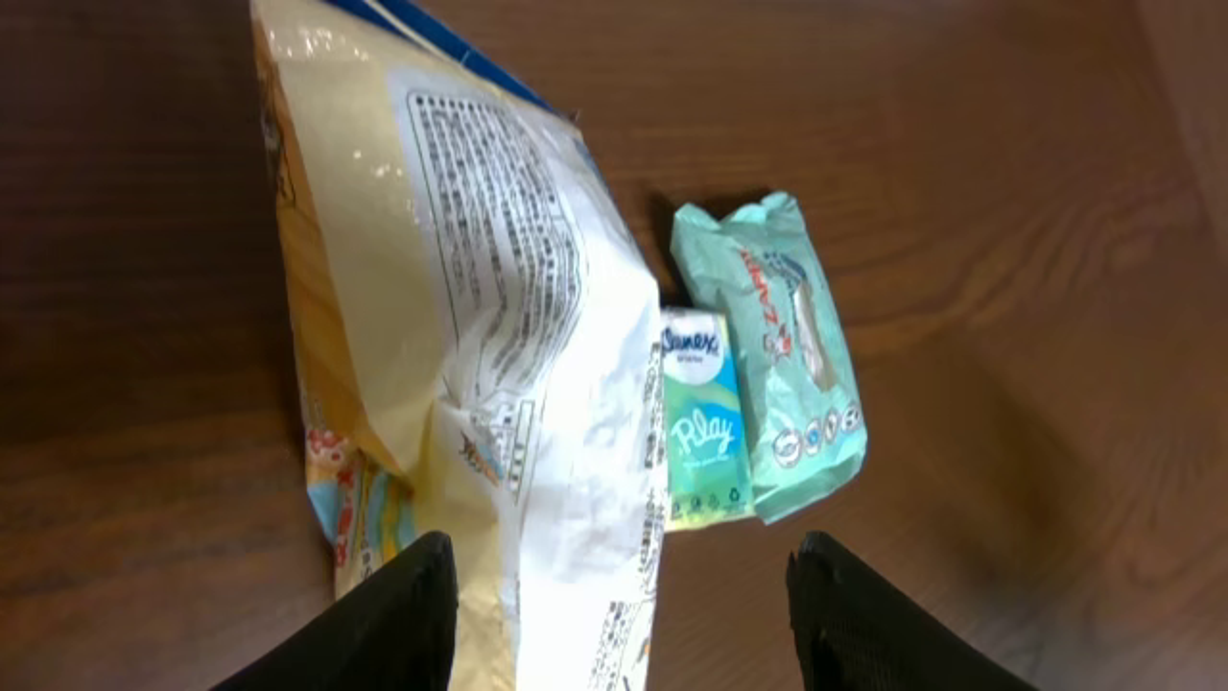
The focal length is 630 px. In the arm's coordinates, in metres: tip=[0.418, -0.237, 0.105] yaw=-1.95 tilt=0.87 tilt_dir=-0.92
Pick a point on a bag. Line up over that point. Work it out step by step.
Bag: pixel (480, 346)
Going straight down, the gripper lands at: (494, 549)
Gap right in the picture ~ -0.009 m
Gap up in the picture ~ 0.044 m
Picture right, in the arm's axes = (cos(yaw), sin(yaw)) = (cos(-1.95), sin(-1.95)) = (-0.370, -0.929)
Picture up, in the arm's axes = (-sin(yaw), cos(yaw)) = (0.929, -0.370)
Move = gap right * picture right + gap up * picture up = -0.009 * (-0.370, -0.929) + 0.044 * (0.929, -0.370) = (0.044, -0.008) m
Goal = tip + move = (0.418, -0.237) + (0.044, -0.008) = (0.462, -0.245) m
Length of the move = sqrt(0.044**2 + (-0.008)**2) = 0.045 m
Lined up before moving (within 0.02 m)? 0.045 >= 0.02, so no
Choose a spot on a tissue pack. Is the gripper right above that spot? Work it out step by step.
Tissue pack: pixel (701, 423)
Going straight down, the gripper lands at: (494, 549)
Gap right in the picture ~ 0.080 m
Gap up in the picture ~ 0.038 m
Picture right, in the arm's axes = (cos(yaw), sin(yaw)) = (cos(-1.95), sin(-1.95)) = (-0.370, -0.929)
Picture up, in the arm's axes = (-sin(yaw), cos(yaw)) = (0.929, -0.370)
Move = gap right * picture right + gap up * picture up = 0.080 * (-0.370, -0.929) + 0.038 * (0.929, -0.370) = (0.006, -0.088) m
Goal = tip + move = (0.418, -0.237) + (0.006, -0.088) = (0.424, -0.325) m
Length of the move = sqrt(0.006**2 + (-0.088)**2) = 0.088 m
Lined up (within 0.02 m)? 0.088 >= 0.02, so no
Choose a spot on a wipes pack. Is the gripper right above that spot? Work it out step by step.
Wipes pack: pixel (787, 365)
Going straight down, the gripper lands at: (494, 549)
Gap right in the picture ~ 0.118 m
Gap up in the picture ~ 0.062 m
Picture right, in the arm's axes = (cos(yaw), sin(yaw)) = (cos(-1.95), sin(-1.95)) = (-0.370, -0.929)
Picture up, in the arm's axes = (-sin(yaw), cos(yaw)) = (0.929, -0.370)
Move = gap right * picture right + gap up * picture up = 0.118 * (-0.370, -0.929) + 0.062 * (0.929, -0.370) = (0.014, -0.133) m
Goal = tip + move = (0.418, -0.237) + (0.014, -0.133) = (0.432, -0.370) m
Length of the move = sqrt(0.014**2 + (-0.133)**2) = 0.134 m
Lined up (within 0.02 m)? 0.134 >= 0.02, so no
